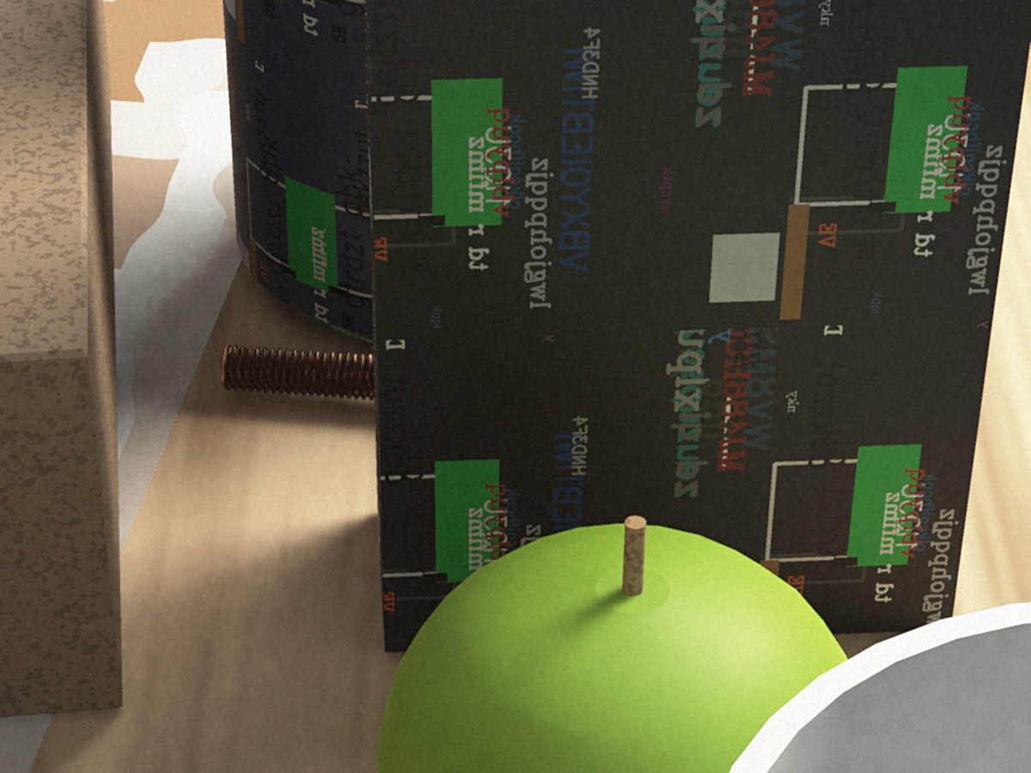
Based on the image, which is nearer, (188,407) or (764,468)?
(764,468)

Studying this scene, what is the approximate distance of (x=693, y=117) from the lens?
1.116 feet

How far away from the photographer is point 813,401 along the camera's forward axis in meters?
0.368

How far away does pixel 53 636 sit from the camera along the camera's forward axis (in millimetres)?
368

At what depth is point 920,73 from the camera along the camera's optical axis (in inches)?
13.35

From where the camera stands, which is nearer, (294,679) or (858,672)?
(858,672)

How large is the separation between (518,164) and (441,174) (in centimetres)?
1.0

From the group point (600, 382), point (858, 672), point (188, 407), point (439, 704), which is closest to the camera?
point (858, 672)

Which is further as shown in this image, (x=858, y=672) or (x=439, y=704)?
(x=439, y=704)

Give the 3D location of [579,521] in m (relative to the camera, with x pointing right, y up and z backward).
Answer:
(0.009, -0.020, -0.377)

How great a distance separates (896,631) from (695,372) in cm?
5.9

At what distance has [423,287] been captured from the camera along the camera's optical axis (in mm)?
352

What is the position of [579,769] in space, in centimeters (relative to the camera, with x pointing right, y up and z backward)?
(0.7, -4.4, -29.8)

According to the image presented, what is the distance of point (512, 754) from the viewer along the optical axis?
0.301 meters

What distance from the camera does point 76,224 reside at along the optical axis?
0.368 m

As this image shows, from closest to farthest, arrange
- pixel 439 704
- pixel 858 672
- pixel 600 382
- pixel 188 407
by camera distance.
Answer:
1. pixel 858 672
2. pixel 439 704
3. pixel 600 382
4. pixel 188 407

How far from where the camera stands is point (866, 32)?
0.335m

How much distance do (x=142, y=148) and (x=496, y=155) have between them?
0.187 meters

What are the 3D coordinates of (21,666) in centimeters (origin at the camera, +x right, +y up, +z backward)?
(-7.0, -4.0, -37.0)

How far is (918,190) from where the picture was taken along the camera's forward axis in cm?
34.9

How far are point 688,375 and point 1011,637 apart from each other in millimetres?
113

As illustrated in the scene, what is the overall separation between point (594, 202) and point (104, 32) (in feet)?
0.648

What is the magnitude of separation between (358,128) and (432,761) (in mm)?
147
